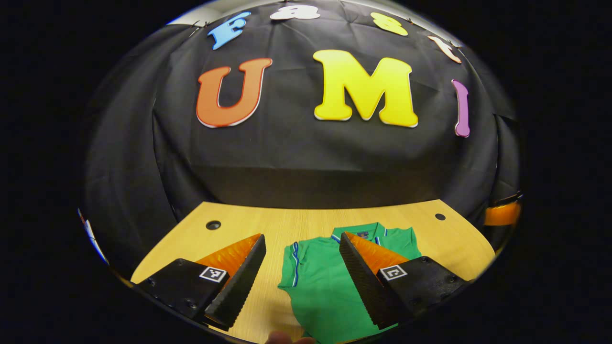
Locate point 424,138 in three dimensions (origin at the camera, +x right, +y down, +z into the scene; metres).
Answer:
(0.420, -0.138, 0.398)

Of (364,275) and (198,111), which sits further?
(198,111)

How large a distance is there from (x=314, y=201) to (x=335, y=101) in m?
0.365

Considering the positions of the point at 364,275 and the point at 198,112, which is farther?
the point at 198,112

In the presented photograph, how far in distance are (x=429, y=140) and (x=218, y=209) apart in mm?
822

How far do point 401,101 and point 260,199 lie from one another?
59.4cm

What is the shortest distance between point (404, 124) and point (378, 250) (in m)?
0.447

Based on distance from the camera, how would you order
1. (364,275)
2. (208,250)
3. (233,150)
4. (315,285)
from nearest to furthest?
1. (364,275)
2. (315,285)
3. (208,250)
4. (233,150)

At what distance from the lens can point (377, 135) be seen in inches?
15.73

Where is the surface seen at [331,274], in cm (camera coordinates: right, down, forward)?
(5.4, 23.0, 24.2)

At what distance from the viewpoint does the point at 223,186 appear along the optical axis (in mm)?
481

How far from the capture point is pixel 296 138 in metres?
0.416

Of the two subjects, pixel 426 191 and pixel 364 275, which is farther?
pixel 426 191

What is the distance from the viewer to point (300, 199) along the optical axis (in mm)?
503

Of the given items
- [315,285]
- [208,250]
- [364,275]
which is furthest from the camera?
[208,250]

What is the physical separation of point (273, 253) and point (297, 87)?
511 millimetres

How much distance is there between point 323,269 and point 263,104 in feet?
1.635

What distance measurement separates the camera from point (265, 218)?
1.552ft

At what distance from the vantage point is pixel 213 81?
0.384 meters

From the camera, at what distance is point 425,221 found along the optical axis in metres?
0.376

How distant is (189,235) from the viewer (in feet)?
1.091

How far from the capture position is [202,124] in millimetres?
412

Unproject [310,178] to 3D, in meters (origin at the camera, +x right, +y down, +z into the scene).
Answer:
(0.019, 0.018, 0.464)
